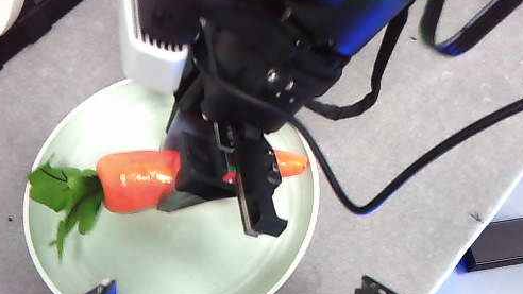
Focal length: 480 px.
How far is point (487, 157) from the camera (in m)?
0.357
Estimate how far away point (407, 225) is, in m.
0.338
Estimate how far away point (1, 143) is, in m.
0.382
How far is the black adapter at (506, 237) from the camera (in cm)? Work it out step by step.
Physical span ~ 10.0 cm
Opposite edges: (503, 220), (511, 264)
Span in pixels = sqrt((511 - 503)**2 + (264 - 220)**2) = 45 px
Distance from the camera = focal length * physical span / span in pixels = 480 * 10.0 / 45 = 106.7 cm
